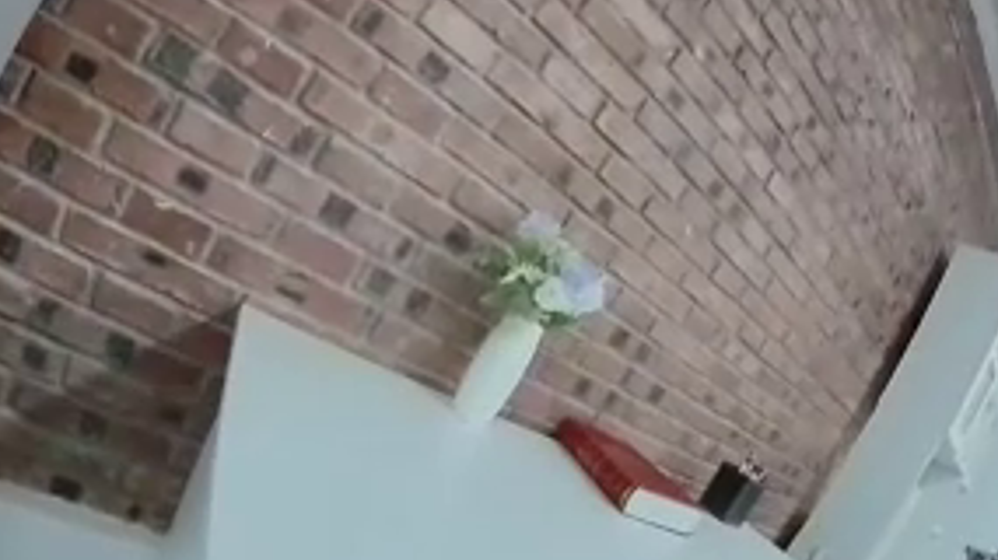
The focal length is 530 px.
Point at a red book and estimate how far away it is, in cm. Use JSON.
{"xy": [611, 460], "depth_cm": 87.3}
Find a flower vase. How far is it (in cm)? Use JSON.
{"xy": [495, 376], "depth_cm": 79.4}
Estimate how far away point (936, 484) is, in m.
1.997
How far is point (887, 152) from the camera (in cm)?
132.8
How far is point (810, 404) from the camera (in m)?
1.526
